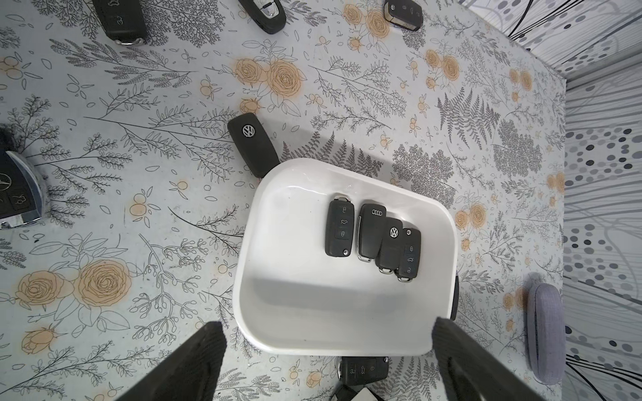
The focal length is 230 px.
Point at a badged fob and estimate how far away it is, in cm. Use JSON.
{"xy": [248, 134], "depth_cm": 23.9}
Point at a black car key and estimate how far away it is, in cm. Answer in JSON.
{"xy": [339, 223], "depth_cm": 27.0}
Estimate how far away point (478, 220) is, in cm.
39.0
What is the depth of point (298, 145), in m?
0.277
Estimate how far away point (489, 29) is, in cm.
42.8
